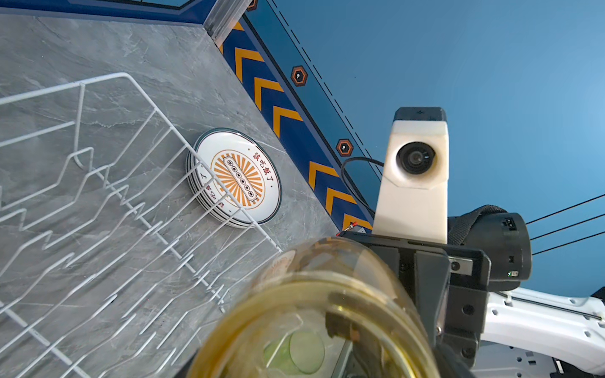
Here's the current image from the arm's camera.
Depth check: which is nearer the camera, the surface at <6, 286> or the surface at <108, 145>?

The surface at <6, 286>

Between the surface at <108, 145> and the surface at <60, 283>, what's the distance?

0.18 m

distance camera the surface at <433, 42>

0.55 m

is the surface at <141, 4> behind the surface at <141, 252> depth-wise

Yes

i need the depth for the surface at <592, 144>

0.48 m

